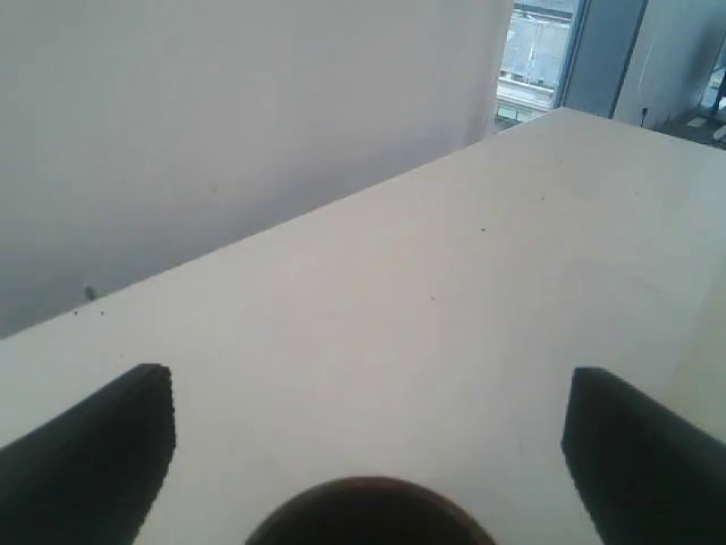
<question>Can you measure the point at (188, 285) to the point at (689, 17), in mm?</question>
<answer>2594</answer>
<question>In terms of distance from the camera, by what margin does the point at (689, 17) exceed the point at (188, 285), in mm?</question>
<answer>1937</answer>
<question>Depth of the point at (715, 137) from the viewer, in mm?</question>
<answer>2537</answer>
<question>what is distance of the point at (678, 231) to the camera
[mm]</question>
<answer>439</answer>
